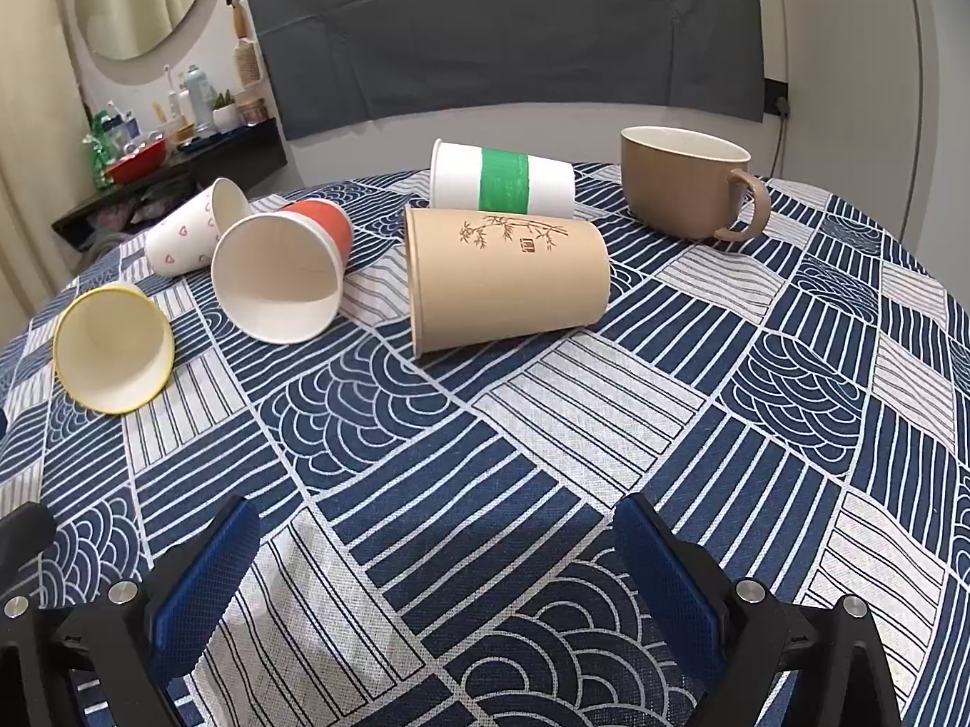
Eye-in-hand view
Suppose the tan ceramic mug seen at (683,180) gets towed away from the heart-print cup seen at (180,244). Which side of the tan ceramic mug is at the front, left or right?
right
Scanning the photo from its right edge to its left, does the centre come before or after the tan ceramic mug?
after
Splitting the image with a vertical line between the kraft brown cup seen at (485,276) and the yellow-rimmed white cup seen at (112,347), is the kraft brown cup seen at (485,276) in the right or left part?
right
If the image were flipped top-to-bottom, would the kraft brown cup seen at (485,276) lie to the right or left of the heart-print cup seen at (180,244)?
right
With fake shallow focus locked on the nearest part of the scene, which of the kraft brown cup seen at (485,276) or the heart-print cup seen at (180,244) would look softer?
the heart-print cup
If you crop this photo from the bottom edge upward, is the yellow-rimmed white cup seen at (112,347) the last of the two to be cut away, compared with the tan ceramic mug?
no
